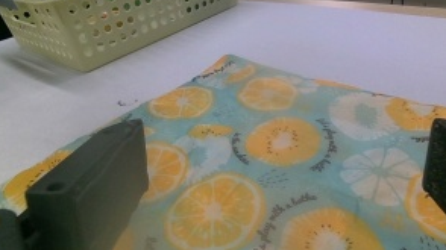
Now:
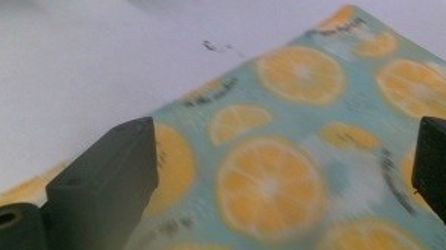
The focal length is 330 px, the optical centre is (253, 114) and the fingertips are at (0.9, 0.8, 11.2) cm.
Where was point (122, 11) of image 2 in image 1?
[57, 96]
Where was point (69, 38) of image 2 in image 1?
[13, 121]
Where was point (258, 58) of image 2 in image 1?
[151, 100]
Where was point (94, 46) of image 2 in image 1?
[33, 121]
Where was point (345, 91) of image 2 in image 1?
[213, 106]
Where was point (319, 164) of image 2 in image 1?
[186, 151]
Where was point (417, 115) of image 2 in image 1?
[265, 109]
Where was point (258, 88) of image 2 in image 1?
[147, 116]
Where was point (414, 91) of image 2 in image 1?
[264, 95]
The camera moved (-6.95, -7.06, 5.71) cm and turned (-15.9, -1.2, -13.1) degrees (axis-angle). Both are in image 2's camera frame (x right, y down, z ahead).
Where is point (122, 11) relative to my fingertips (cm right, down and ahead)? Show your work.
In image 1: (57, 96)
Lens distortion: small
Without the rotation = (57, 96) rotated by (15.9, 1.2, 13.1) degrees = (72, -46)
Parallax in y = -46 − 11 = -57 px
Pixels from centre = -46 − 114 = -160 px
Depth = (focal length × move down − pixels from centre × move ahead) / parallax = (330 × (-7.06) − (-160) × 5.71) / (-57) = (-2329.8 − (-913.6)) / (-57) = -1416.2 / (-57) = 24.8 cm
Right of the camera = (x − centre x) × depth / focal length = (122 − 253) × 24.8 / 330 = -9.8 cm
Down from the camera = (y − centre y) × depth / focal length = (11 − 114) × 24.8 / 330 = -7.7 cm
From the fingertips = (right, down, depth) − fingertips = (-9.8, -7.7, 24.8) − (0.9, 0.8, 11.2) = (-10.7, -8.5, 13.6) cm
Would the fingertips close on that exact spot? no
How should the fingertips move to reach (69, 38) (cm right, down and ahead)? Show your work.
In image 1: (13, 121)
Lens distortion: small
Without the rotation = (13, 121) rotated by (15.9, 1.2, 13.1) degrees = (26, -28)
Parallax in y = -28 − 38 = -66 px
Pixels from centre = -28 − 114 = -142 px
Depth = (focal length × move down − pixels from centre × move ahead) / parallax = (330 × (-7.06) − (-142) × 5.71) / (-66) = (-2329.8 − (-810.82)) / (-66) = -1518.98 / (-66) = 23.0 cm
Right of the camera ≈ -13.0 cm
Down from the camera ≈ -5.3 cm
From the fingertips = (right, down, depth) − fingertips = (-13.0, -5.3, 23.0) − (0.9, 0.8, 11.2) = (-13.9, -6.1, 11.8) cm
Would the fingertips close on that exact spot? no
